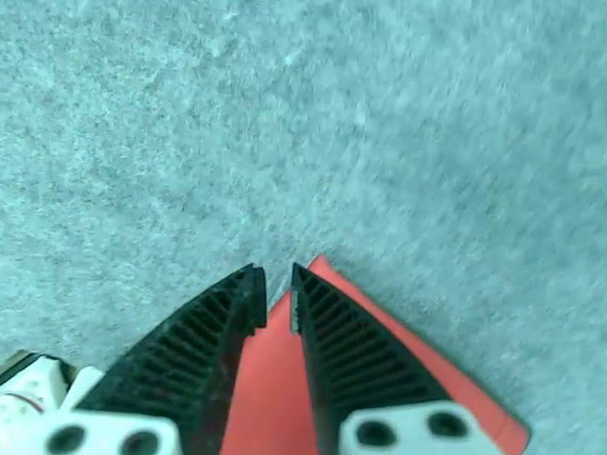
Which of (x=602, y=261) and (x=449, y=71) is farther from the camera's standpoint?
(x=602, y=261)

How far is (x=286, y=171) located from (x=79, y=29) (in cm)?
11.5

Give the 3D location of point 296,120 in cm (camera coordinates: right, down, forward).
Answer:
(-0.4, -5.4, 22.5)

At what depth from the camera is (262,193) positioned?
23.4 cm

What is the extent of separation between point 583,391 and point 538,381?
3.5cm

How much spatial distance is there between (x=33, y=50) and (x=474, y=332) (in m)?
0.276

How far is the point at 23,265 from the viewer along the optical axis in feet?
0.751

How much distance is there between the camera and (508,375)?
11.32 inches

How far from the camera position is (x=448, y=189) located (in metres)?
0.246

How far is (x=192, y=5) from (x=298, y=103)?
6.5cm

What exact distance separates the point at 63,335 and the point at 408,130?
21.1cm

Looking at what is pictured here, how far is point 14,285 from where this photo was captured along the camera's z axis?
23.1 centimetres

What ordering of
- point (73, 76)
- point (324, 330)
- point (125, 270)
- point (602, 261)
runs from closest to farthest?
point (324, 330), point (73, 76), point (125, 270), point (602, 261)

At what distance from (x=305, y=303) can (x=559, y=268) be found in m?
0.211

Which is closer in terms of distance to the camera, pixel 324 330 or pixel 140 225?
pixel 324 330

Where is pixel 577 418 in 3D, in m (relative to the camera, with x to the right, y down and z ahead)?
(0.182, 0.127, 0.306)

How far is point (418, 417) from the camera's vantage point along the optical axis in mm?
79

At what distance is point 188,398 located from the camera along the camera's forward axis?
86 millimetres

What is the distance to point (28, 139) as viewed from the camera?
212 millimetres

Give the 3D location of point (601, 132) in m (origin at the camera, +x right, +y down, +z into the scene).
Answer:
(0.161, -0.051, 0.248)

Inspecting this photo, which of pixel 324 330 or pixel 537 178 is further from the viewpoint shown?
pixel 537 178

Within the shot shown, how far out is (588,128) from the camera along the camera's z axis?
0.246m

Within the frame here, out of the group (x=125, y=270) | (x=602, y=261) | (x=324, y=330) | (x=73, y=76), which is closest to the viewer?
(x=324, y=330)
